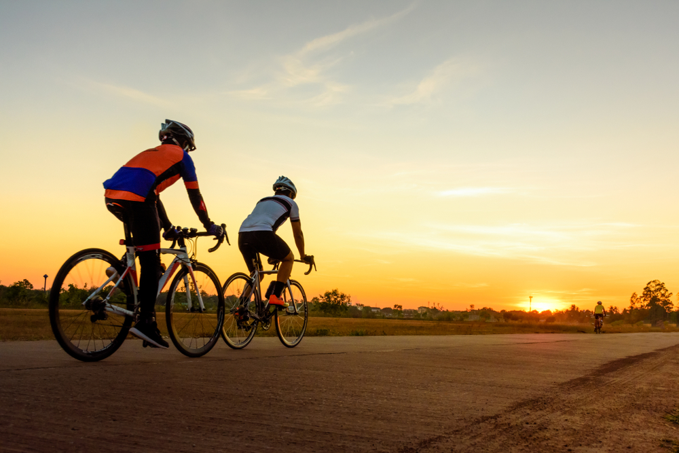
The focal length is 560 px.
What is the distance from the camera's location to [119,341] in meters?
5.31

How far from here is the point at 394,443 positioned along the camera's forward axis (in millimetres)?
2615

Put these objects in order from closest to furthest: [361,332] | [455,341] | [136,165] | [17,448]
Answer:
[17,448] → [136,165] → [455,341] → [361,332]

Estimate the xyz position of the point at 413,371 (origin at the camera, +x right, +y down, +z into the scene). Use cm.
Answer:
(73, 143, 557)

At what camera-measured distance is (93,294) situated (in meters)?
5.08

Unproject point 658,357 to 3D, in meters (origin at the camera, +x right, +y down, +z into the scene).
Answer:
(5.63, 2.31, 9.93)

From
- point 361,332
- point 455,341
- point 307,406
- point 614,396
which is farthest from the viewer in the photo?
point 361,332

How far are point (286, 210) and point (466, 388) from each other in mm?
3925

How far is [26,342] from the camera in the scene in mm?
6965

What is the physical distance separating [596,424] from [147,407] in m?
2.57

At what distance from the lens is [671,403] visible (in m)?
4.32

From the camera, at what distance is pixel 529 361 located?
7398 mm

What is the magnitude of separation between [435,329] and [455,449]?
34971 millimetres

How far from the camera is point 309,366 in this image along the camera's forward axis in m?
5.50

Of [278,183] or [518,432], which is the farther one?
[278,183]

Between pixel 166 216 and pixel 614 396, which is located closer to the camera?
pixel 614 396

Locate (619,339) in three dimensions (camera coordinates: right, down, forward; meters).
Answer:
(8.56, 3.47, 17.23)

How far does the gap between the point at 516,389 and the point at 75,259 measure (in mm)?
3949

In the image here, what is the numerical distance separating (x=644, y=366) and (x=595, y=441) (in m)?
5.65

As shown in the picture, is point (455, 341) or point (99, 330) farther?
point (455, 341)

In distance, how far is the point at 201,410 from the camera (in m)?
3.10

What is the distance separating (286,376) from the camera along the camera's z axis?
462 cm

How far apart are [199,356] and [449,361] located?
9.66 feet
